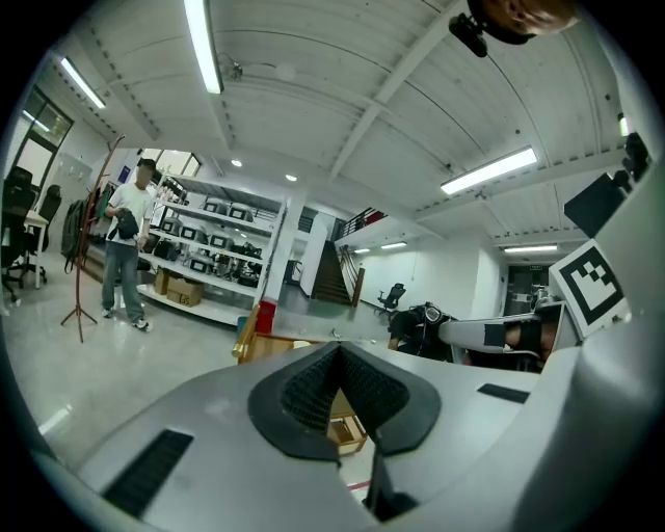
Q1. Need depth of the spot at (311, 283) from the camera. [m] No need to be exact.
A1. 4.51 meters

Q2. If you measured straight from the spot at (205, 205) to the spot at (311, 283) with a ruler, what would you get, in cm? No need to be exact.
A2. 327 centimeters

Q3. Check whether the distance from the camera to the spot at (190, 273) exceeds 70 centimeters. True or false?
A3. true

